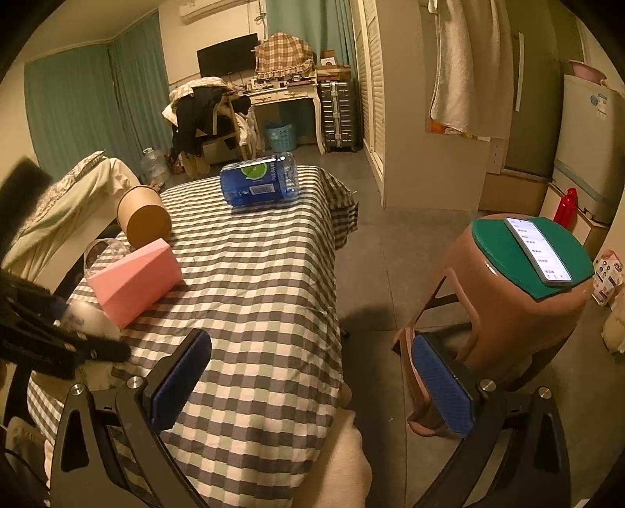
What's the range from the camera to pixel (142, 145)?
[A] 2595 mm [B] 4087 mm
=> [A] 2595 mm
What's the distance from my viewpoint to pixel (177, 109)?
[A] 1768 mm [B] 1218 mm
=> [B] 1218 mm
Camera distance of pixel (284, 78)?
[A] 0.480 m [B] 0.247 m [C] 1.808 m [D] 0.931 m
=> [C] 1.808 m
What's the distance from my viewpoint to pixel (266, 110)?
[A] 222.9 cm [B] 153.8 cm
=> [A] 222.9 cm
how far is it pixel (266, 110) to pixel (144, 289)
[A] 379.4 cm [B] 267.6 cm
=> [B] 267.6 cm
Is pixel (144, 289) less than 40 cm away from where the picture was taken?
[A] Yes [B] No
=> [A] Yes
